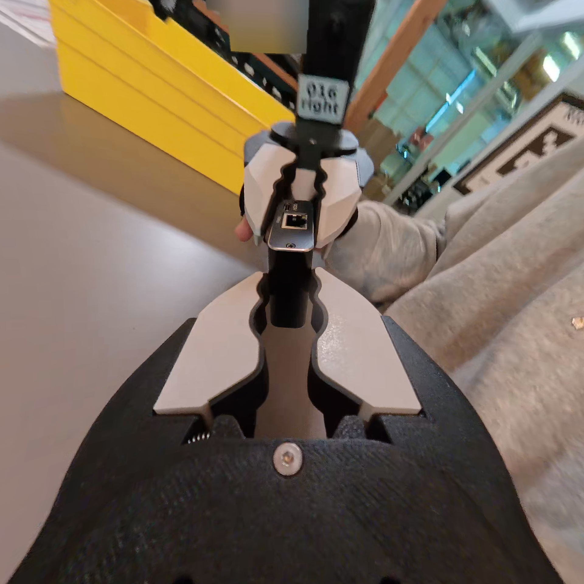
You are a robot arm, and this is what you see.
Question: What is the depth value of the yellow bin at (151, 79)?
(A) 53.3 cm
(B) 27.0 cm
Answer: (B)

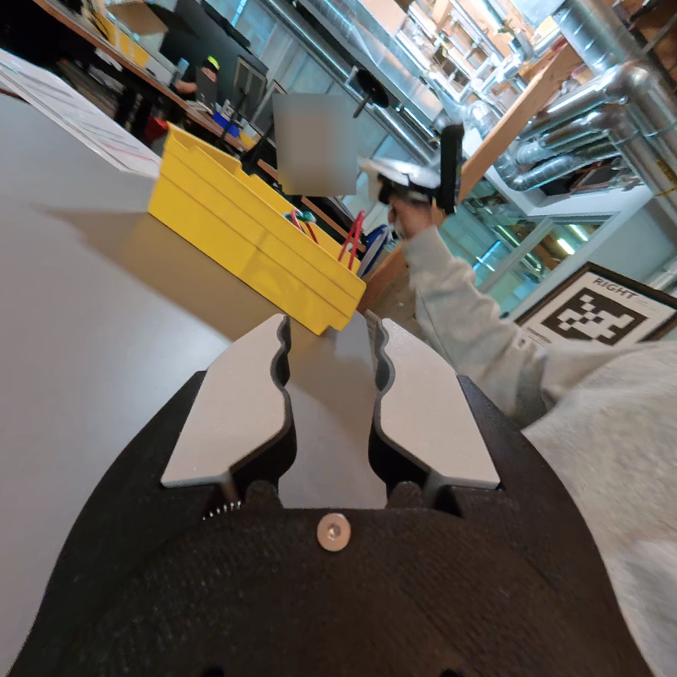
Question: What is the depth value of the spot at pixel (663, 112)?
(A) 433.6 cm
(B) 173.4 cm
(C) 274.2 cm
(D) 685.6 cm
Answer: (B)

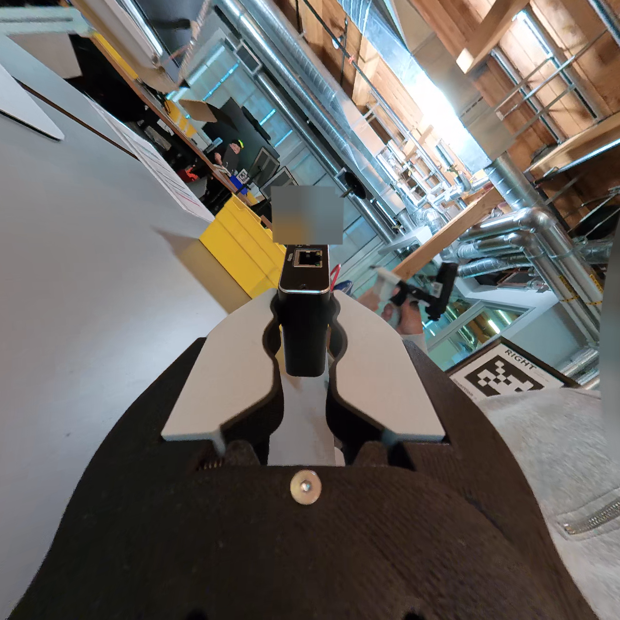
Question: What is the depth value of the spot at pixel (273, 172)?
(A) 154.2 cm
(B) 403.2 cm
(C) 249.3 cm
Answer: (C)

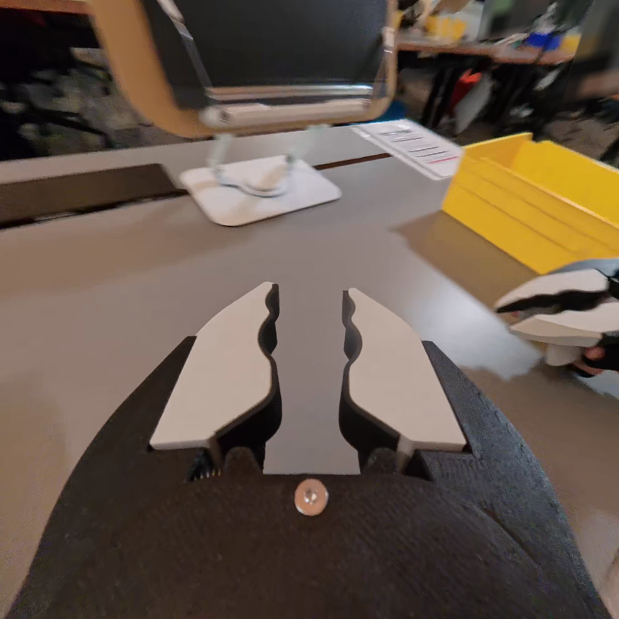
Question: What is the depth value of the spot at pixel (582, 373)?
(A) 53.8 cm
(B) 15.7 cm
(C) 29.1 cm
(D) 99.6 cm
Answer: (C)

